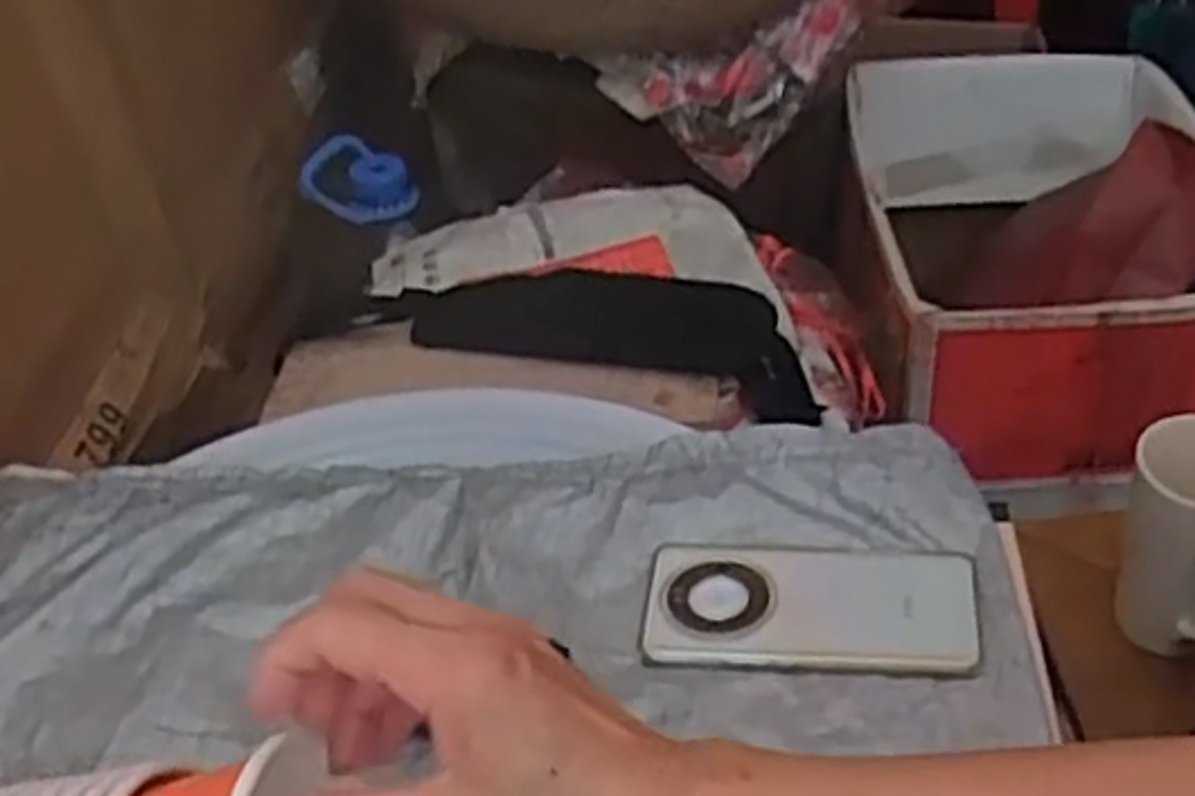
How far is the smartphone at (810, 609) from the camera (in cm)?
65.1
